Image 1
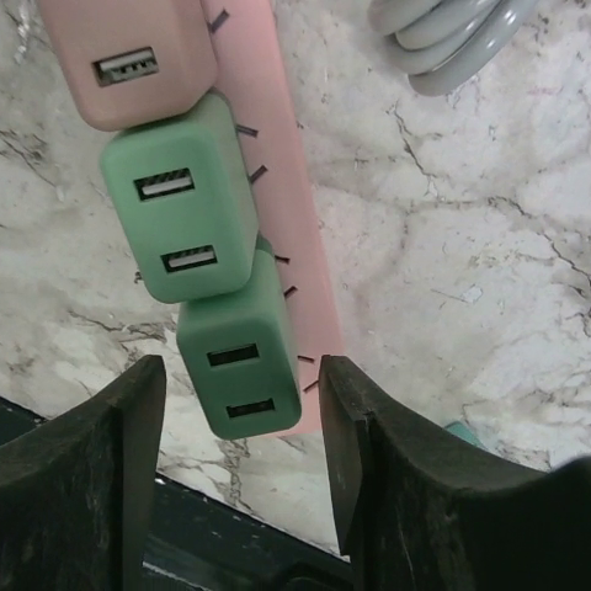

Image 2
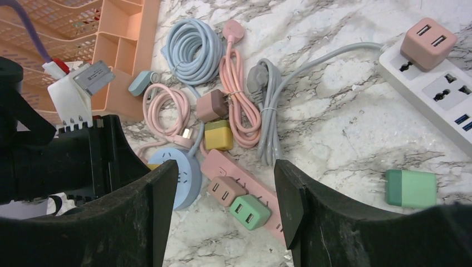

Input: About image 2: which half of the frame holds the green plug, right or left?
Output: right
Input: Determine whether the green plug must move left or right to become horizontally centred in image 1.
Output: right
